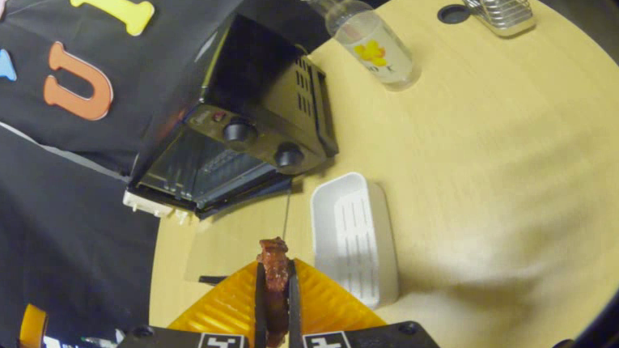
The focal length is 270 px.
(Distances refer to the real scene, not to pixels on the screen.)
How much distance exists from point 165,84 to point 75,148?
2.375 feet

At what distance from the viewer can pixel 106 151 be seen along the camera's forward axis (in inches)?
35.14

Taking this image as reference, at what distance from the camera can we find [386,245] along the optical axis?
0.764ft

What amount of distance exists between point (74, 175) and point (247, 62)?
97.8 cm

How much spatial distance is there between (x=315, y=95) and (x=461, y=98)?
0.200 metres

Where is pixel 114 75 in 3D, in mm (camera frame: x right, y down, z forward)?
(-577, -337, 564)

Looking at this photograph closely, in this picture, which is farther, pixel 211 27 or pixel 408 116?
pixel 211 27

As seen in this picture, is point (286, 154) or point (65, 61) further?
point (65, 61)

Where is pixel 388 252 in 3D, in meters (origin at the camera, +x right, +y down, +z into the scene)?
(0.078, 0.084, 0.232)

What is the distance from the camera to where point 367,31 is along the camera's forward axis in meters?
0.236

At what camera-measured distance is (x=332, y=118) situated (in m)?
0.398

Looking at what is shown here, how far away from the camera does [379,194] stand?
0.267 m

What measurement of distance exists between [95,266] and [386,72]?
47.70 inches

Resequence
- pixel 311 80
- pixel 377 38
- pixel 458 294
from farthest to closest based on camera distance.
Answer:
pixel 311 80, pixel 377 38, pixel 458 294

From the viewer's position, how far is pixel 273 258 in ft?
0.428

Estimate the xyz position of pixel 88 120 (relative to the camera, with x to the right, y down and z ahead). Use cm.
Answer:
(-83.7, -22.6, 70.7)

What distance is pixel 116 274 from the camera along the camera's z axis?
0.795 m

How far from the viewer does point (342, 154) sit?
1.159 feet

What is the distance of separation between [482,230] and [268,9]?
59.5 cm

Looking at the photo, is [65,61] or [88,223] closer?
[65,61]

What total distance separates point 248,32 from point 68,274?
1.239 m

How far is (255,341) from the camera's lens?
0.223 ft

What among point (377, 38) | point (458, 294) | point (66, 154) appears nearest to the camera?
point (458, 294)
